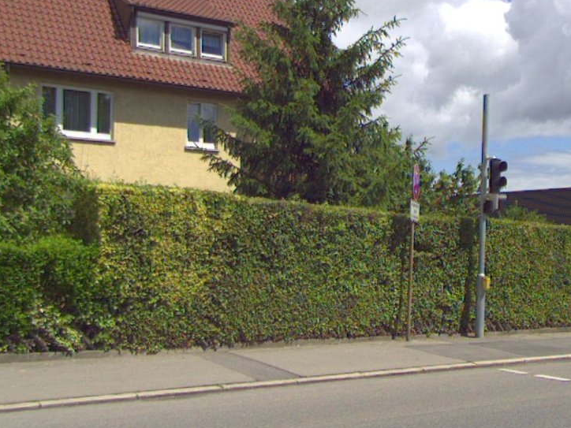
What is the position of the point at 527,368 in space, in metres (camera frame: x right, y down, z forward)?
(3.25, 1.99, 10.21)

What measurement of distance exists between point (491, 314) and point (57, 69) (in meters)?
14.7

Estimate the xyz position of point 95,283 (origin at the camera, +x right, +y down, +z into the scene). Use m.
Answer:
(-2.50, 0.89, 10.32)

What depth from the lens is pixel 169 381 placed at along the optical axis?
860cm

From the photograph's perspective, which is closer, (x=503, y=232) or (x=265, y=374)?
(x=265, y=374)

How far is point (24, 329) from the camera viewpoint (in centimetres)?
1001

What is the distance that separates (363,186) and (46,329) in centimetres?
729

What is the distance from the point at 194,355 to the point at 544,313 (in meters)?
8.06

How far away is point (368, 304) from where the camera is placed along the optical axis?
12742 mm

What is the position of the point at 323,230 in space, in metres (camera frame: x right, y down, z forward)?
(0.62, 0.26, 12.29)

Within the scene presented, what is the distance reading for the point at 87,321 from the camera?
10.4 metres

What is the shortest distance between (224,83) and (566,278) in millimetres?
13421

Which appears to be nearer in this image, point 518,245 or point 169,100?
point 518,245

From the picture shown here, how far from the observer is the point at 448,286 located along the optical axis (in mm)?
13778

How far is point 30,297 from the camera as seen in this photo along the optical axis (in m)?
9.90

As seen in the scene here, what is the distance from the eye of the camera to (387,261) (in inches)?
512

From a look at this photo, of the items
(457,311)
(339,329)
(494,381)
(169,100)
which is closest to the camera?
(494,381)

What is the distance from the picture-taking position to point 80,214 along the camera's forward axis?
10.7 m

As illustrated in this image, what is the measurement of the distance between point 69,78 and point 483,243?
14.2 meters

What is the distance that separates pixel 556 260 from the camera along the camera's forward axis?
15.4m

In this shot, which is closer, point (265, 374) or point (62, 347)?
point (265, 374)

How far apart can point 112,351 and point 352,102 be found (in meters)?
7.37

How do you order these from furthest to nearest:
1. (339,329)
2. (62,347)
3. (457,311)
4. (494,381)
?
(457,311) → (339,329) → (62,347) → (494,381)
